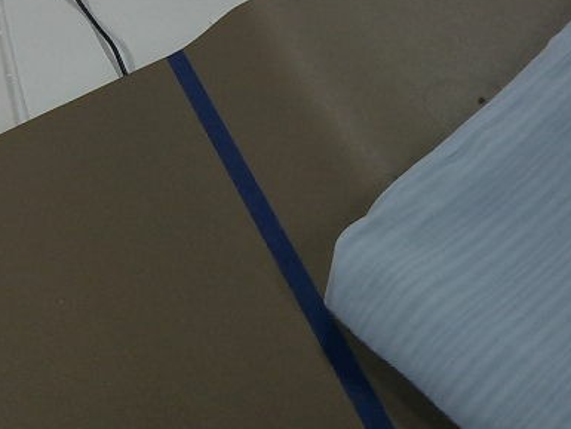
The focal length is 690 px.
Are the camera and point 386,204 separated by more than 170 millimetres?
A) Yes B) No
A) Yes
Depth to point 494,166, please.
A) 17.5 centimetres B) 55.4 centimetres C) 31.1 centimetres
C) 31.1 centimetres
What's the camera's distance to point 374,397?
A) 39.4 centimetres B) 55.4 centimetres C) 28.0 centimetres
C) 28.0 centimetres
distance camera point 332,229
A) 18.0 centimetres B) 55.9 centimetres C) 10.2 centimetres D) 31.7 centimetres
D) 31.7 centimetres
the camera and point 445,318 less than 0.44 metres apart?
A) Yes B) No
A) Yes
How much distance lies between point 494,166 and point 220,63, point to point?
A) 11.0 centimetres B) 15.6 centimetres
B) 15.6 centimetres
